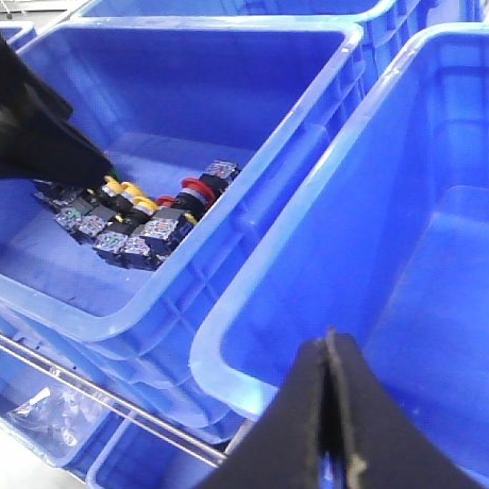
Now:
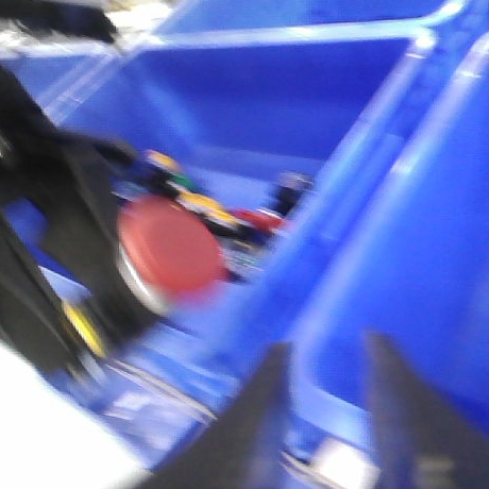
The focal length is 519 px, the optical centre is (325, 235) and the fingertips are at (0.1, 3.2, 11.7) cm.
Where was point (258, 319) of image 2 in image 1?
[171, 301]
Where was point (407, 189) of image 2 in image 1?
[331, 180]
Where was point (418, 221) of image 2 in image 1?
[341, 212]
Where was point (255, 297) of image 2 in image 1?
[169, 280]
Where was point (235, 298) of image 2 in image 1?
[147, 280]
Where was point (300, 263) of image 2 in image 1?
[220, 247]
